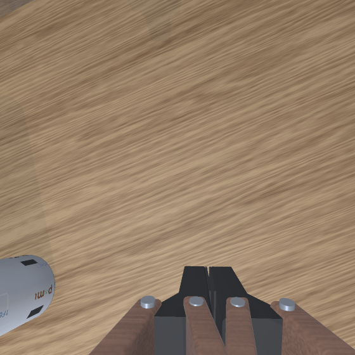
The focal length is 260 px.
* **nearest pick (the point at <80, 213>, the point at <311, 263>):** The point at <311, 263>
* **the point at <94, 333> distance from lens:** 27 cm
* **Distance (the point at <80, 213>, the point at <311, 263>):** 24 cm
